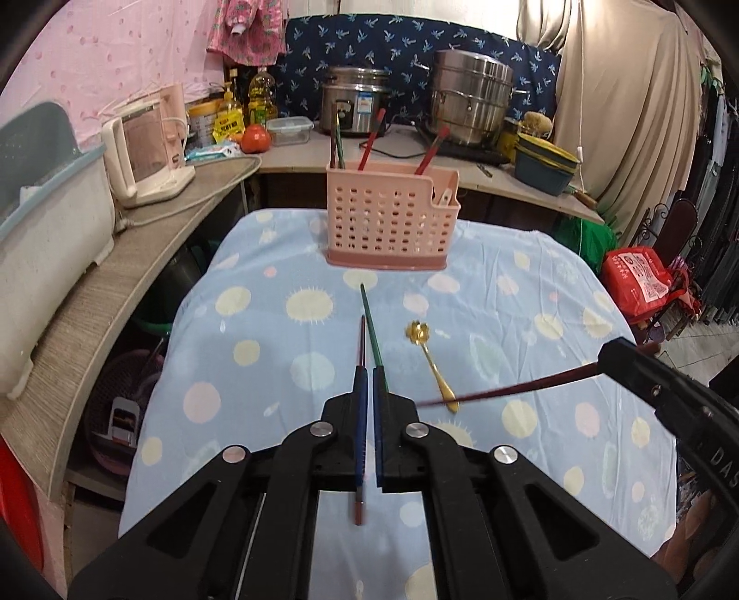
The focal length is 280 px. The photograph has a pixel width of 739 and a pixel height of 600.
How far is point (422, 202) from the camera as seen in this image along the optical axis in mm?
355

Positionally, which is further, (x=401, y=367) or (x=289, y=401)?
(x=401, y=367)

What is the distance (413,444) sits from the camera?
0.236 ft

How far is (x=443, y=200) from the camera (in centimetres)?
40.7

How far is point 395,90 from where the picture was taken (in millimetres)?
958

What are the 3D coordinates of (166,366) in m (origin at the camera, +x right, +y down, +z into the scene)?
(-0.250, 0.082, 0.276)

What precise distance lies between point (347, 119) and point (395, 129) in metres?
0.328

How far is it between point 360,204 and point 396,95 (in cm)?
97.5

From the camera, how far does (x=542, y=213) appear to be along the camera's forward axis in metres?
0.806

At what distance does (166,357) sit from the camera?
11.55 inches

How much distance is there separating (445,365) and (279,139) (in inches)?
31.63

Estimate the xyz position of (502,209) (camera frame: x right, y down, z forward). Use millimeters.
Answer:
(431, -295, 825)

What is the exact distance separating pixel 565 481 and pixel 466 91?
0.923 meters

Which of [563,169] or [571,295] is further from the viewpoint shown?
[563,169]

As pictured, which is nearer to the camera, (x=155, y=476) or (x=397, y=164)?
(x=155, y=476)

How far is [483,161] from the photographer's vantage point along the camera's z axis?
80.9cm

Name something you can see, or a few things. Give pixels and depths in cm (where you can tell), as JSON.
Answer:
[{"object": "pink perforated holder", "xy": [393, 222], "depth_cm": 37.9}, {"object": "dark red chopstick", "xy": [364, 339], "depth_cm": 32.9}, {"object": "red bag", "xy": [638, 277]}, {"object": "dish rack", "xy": [46, 222]}, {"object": "blue dotted tablecloth", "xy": [531, 286], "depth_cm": 41.5}, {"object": "steel steamer pot", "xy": [471, 102], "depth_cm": 65.4}]

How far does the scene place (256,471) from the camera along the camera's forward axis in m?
0.065
